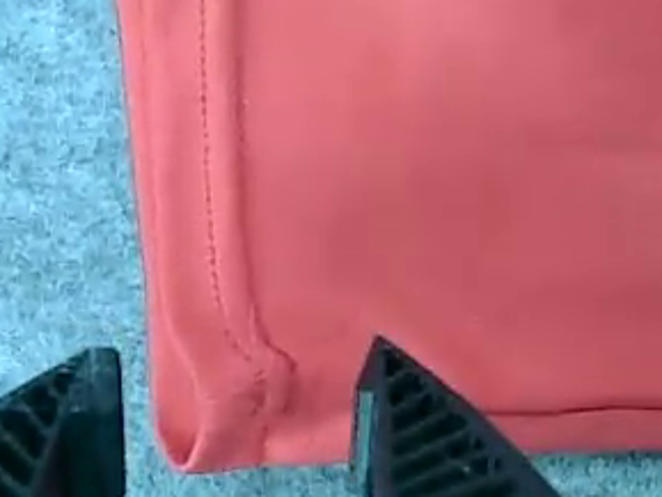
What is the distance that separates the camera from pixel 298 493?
196 mm

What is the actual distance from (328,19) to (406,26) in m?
0.014

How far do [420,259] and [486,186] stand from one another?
0.018 metres

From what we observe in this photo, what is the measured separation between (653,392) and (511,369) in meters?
0.025

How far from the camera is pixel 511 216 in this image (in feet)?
0.640

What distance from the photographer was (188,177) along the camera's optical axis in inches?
7.33

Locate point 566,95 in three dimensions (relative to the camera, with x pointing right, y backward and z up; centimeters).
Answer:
(4.2, -19.6, 2.8)

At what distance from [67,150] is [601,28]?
0.325ft

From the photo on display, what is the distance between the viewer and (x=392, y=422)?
11.7 centimetres

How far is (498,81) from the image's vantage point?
0.194 meters

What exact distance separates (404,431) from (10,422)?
0.043 meters

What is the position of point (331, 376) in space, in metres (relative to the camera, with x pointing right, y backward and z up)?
(0.000, -0.190, -0.023)

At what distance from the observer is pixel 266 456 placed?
7.42 inches

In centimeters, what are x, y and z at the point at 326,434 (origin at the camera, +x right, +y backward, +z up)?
(-0.1, -19.0, -3.3)

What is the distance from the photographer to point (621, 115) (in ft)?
0.646

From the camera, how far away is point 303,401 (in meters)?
0.189

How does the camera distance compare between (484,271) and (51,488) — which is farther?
(484,271)

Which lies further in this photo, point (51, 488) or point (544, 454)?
point (544, 454)

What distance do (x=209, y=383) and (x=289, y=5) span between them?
7.0 centimetres

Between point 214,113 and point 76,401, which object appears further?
point 214,113

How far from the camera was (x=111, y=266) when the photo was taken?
0.192m
